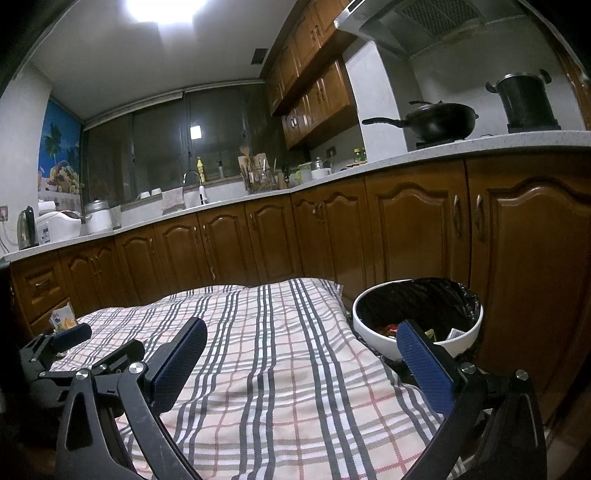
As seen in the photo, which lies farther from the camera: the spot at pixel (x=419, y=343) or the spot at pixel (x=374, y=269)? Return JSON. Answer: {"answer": "spot at pixel (x=374, y=269)"}
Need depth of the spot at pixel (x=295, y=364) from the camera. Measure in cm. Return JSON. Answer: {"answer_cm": 25.9}
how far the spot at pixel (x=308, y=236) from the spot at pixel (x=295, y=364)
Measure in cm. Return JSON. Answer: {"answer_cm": 132.7}
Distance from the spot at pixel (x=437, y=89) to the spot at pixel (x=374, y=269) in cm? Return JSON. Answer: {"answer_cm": 105.6}
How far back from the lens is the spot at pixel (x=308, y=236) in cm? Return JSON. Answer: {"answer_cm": 155.8}
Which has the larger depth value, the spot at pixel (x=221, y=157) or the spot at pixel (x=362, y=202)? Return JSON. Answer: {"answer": "spot at pixel (x=221, y=157)"}
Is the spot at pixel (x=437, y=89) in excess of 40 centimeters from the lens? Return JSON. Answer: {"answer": true}
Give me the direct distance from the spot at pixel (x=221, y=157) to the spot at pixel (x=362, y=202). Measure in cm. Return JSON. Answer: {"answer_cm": 174.5}
